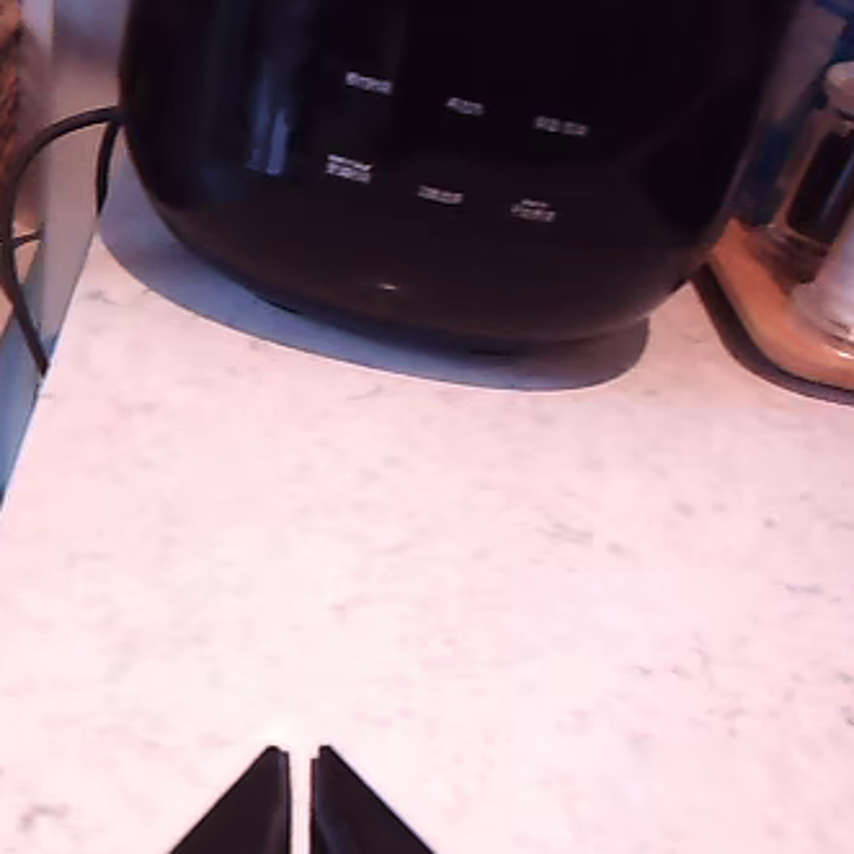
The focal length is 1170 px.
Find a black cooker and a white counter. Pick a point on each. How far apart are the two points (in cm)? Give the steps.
Black cooker: pixel (470, 94), depth ≈ 36.4 cm
White counter: pixel (522, 612), depth ≈ 34.0 cm
Gap across the image ≈ 15.9 cm
Depth gap = 36.4 − 34.0 = 2.4 cm
Straight-line distance = √(gap across the image² + depth gap²) = √(15.9² + 2.4²) = 16.1 cm
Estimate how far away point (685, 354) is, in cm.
50.0
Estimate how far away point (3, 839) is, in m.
0.25
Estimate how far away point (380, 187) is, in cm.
38.5
